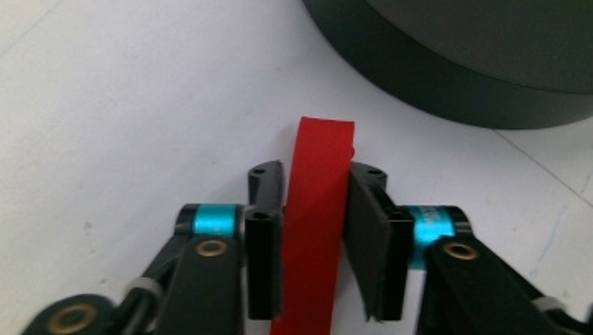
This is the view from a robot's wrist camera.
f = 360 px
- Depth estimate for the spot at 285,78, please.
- I'd estimate 0.12 m.
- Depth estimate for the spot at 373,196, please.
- I'd estimate 0.08 m.
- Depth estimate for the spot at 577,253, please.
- I'd estimate 0.11 m.
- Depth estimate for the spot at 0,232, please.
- I'd estimate 0.10 m.
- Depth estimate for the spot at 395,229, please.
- I'd estimate 0.07 m.
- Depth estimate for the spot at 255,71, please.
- I'd estimate 0.12 m.
